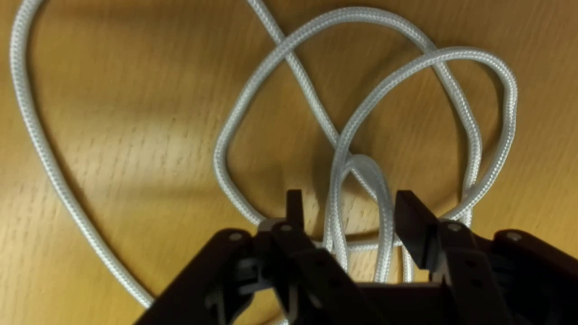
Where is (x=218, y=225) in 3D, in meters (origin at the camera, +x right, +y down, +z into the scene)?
(-0.039, 0.033, 0.182)

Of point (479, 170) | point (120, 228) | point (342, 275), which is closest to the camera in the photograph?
point (342, 275)

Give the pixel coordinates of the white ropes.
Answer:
(356, 14)

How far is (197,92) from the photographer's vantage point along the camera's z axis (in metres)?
0.165

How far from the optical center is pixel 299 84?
17.1cm

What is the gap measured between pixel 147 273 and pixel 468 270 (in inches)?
6.27

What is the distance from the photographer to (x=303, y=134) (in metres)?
0.177

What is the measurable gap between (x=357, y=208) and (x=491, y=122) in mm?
91

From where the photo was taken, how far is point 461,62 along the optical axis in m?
0.179

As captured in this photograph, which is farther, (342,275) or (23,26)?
(23,26)

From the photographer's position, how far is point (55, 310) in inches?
7.04

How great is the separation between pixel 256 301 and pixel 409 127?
5.25 inches

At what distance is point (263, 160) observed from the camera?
0.177m

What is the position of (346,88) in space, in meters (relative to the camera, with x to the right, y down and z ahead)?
(0.029, -0.040, 0.174)

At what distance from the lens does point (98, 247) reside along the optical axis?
17.2 centimetres

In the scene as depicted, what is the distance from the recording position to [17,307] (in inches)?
6.91

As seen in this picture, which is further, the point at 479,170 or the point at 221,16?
the point at 479,170

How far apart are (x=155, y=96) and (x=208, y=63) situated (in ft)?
0.101
